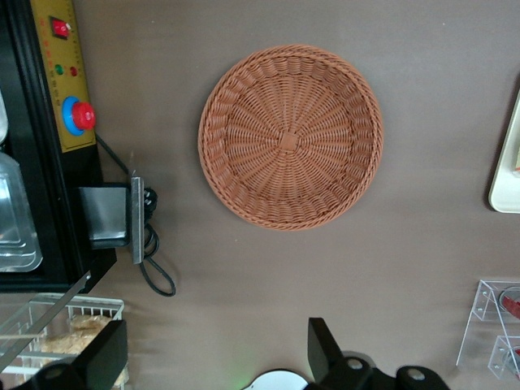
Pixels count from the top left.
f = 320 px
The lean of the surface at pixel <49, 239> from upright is 90 deg.
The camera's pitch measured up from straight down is 17 deg.
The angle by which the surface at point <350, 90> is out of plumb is 29 deg.
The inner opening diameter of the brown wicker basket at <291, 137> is 0.27 metres.
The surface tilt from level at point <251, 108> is 1 deg.
